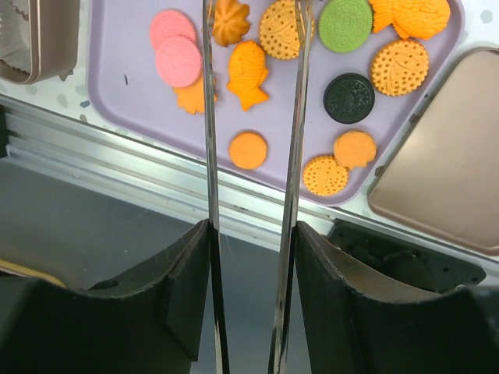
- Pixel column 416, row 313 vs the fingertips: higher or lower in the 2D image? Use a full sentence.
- In the 2D image, pixel column 416, row 313 appears lower than the fingertips.
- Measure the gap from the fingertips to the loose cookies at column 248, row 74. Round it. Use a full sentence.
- Right now, the loose cookies at column 248, row 74 is 7 inches from the gripper tips.
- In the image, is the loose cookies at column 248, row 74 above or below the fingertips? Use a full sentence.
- In the image, the loose cookies at column 248, row 74 is above the fingertips.
